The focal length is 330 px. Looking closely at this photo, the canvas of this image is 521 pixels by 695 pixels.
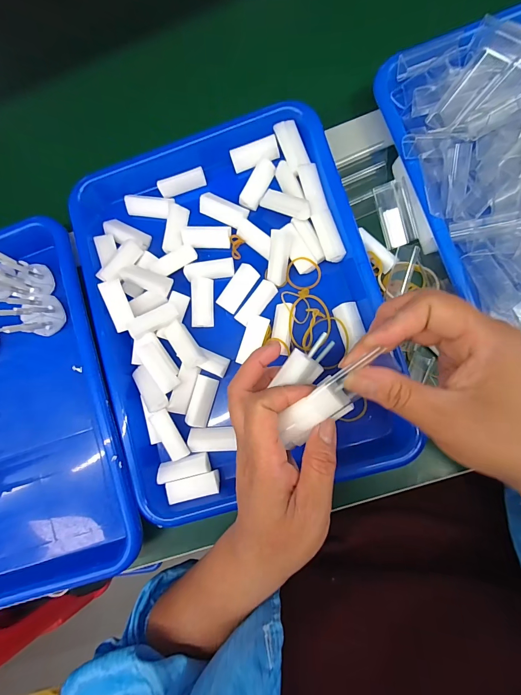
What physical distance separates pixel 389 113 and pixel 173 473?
14.58 inches

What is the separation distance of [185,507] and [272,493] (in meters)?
0.138

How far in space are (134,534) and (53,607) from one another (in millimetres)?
871

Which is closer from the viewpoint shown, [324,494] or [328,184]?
[324,494]

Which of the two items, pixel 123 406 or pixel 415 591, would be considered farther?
pixel 123 406

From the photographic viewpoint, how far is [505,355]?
0.153 m

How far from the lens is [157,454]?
0.998ft

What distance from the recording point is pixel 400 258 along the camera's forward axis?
11.70 inches

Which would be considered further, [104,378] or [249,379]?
[104,378]

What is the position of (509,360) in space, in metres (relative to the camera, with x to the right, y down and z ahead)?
(0.115, 0.006, 0.152)

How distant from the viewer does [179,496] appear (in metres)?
0.291

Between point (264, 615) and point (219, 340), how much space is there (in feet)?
0.689

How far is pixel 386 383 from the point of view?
175mm

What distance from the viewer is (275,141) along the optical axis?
0.309m

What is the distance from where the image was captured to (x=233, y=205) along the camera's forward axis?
0.314m

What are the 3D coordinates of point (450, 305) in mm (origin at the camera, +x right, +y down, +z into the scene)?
(94, -21, 163)

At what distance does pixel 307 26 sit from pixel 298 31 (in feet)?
0.081

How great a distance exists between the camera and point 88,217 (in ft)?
1.067

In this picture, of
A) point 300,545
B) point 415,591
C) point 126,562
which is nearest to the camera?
point 300,545

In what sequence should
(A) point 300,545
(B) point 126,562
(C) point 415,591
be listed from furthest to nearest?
(B) point 126,562 > (C) point 415,591 > (A) point 300,545

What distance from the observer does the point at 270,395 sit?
0.198 m

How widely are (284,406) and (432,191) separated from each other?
230mm

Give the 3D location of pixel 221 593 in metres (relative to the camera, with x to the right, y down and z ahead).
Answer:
(-0.027, 0.169, 0.227)
